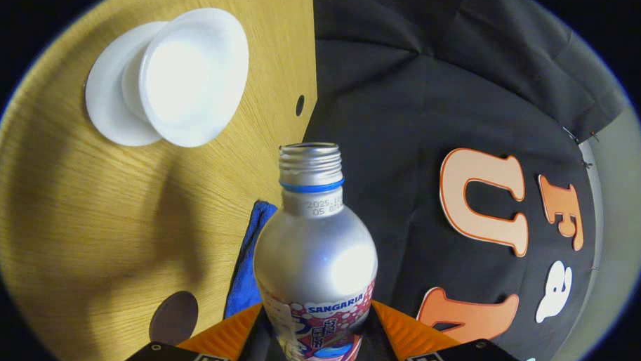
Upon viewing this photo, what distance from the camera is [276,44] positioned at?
9.78 inches

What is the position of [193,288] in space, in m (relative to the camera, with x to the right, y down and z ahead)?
(-0.127, 0.117, 0.172)

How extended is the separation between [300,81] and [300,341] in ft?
1.438

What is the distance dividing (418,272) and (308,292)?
0.376 metres

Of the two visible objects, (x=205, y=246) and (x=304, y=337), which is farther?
(x=205, y=246)

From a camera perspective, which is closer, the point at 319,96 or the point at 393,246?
the point at 393,246

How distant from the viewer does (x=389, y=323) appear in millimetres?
87

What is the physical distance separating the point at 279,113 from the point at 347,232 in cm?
29.4

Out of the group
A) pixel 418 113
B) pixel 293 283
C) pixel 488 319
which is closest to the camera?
pixel 293 283

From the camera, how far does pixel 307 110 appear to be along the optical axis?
1.626 feet

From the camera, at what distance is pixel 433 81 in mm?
457

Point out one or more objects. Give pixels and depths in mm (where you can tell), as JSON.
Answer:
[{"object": "wooden table", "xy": [97, 227]}, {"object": "teacup", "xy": [190, 76]}, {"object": "silver water bottle", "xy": [314, 254]}, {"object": "dark round coaster", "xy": [174, 319], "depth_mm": 135}]

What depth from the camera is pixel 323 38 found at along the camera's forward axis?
1.667 ft

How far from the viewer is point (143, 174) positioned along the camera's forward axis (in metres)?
0.107

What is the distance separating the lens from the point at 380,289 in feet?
1.177

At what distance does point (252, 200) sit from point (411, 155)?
0.353 metres

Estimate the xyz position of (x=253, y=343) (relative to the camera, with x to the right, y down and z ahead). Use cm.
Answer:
(-3.1, 8.3, 7.3)

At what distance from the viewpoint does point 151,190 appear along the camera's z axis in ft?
0.383
